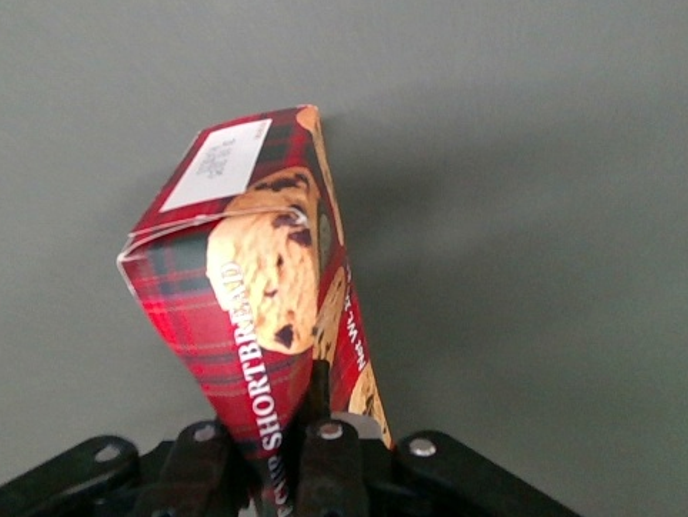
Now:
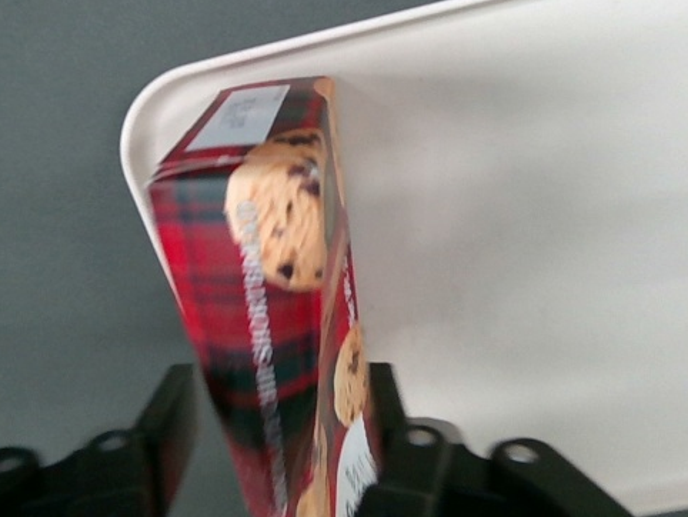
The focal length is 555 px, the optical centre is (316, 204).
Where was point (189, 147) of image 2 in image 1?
moved
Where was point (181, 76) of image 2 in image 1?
out of view
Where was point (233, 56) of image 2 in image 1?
out of view
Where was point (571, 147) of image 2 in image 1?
out of view
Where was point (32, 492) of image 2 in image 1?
on the gripper
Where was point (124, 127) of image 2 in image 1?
out of view
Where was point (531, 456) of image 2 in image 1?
on the gripper
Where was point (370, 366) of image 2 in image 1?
on the gripper
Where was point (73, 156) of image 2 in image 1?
out of view
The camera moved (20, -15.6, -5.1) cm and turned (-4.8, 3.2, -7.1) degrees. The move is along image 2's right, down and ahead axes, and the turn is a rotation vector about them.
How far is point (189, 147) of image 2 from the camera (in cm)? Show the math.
Match in image 1: it moved, so can't triangulate
Depth ≈ 11.6 cm
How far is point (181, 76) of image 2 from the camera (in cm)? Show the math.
Match in image 1: out of view, so can't triangulate
Depth ≈ 19.0 cm
